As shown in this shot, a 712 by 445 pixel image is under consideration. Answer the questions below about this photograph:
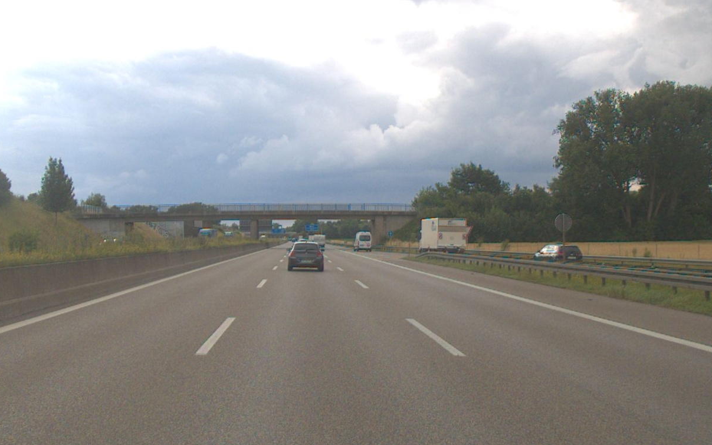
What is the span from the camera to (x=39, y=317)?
18799mm

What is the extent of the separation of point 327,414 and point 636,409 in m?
2.92

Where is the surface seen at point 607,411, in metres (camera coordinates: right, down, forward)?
(2.32, 1.67, 8.88)

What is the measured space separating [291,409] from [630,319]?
12.5 meters

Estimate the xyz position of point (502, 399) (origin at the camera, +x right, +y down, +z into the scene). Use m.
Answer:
(1.45, 1.66, 9.45)

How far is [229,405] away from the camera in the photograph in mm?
8834

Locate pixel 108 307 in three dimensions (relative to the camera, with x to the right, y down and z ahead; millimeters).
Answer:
(-5612, 1850, 21415)

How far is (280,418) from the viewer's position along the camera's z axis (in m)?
8.18

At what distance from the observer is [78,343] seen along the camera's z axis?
14049mm

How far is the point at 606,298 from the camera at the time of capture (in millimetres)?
26840

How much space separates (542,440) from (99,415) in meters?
3.84

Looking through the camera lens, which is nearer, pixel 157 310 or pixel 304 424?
pixel 304 424

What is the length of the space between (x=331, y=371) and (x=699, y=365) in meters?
4.79

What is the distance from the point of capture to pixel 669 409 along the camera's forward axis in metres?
9.10

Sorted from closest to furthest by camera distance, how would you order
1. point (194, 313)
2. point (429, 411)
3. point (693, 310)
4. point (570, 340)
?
point (429, 411)
point (570, 340)
point (194, 313)
point (693, 310)

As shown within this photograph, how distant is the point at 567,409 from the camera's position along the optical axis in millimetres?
8903

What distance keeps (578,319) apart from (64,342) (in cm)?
1044

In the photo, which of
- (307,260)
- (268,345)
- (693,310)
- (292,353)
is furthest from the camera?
(307,260)

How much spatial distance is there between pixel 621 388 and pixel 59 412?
18.9 ft

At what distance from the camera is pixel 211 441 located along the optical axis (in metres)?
7.32

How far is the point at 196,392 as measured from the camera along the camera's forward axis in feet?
31.5

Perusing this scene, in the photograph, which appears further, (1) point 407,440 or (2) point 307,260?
(2) point 307,260

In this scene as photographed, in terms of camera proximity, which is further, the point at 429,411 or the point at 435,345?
the point at 435,345
